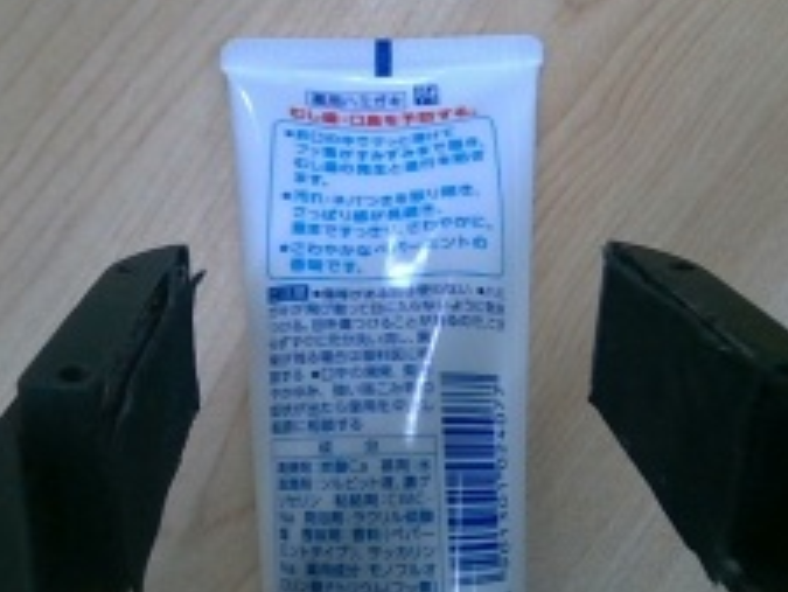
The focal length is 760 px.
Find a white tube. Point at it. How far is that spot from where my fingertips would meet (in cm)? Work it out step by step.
Where the fingertips would meet: pixel (383, 306), depth ≈ 11.4 cm
White tube: pixel (379, 362), depth ≈ 12.2 cm
Forward = object depth − fingertip depth = 12.2 − 11.4 = 0.8 cm
Right of the fingertips ≈ 0.0 cm
Down from the fingertips ≈ 1.0 cm
Distance = √(forward² + right² + down²) = √(0.8² + 0.0² + 1.0²) = 1.3 cm
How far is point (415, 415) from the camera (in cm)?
11.9
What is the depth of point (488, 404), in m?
0.122
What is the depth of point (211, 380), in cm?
14.7
